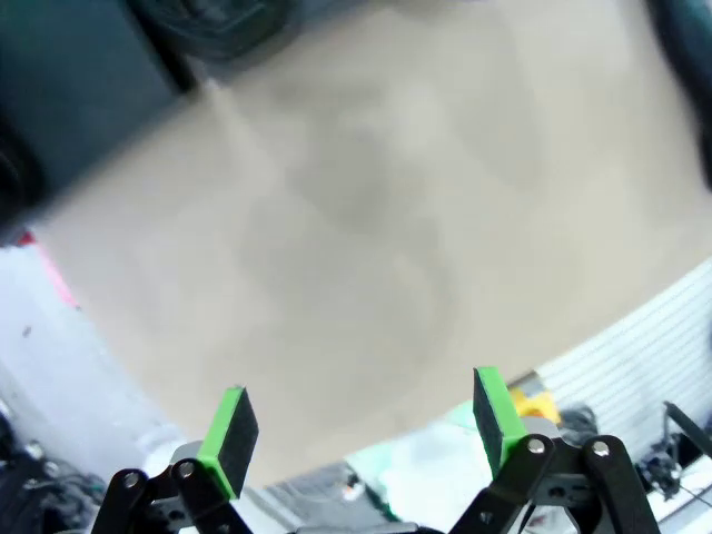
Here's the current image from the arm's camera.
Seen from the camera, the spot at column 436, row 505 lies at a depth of 453 mm.
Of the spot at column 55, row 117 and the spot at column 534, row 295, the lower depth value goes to the spot at column 55, row 117.
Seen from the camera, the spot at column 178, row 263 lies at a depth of 329 mm.
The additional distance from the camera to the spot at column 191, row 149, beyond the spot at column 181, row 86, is 41 mm.
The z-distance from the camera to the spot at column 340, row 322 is 352 mm.
